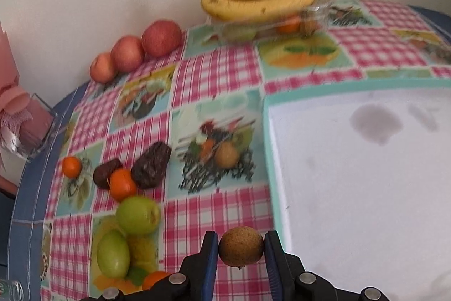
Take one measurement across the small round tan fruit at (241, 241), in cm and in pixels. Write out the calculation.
Physical size ≈ 2.4 cm
Edge pixels: (241, 226), (241, 267)
Size in the image = 267 - 226 = 41 px
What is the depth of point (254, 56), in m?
0.27
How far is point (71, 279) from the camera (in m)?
0.22
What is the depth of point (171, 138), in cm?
25.3
